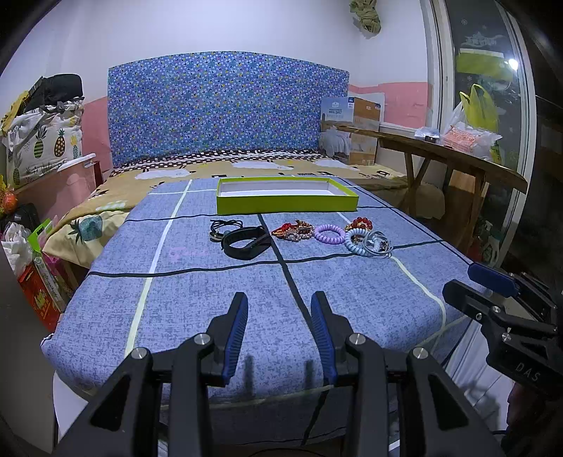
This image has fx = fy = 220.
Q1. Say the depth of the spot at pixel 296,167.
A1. 1171 millimetres.

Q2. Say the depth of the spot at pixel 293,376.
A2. 139 millimetres.

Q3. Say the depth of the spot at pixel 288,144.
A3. 1640 millimetres.

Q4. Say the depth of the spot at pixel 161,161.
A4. 1225 millimetres.

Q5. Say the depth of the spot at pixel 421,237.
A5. 342 millimetres.

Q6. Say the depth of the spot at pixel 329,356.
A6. 74 millimetres.

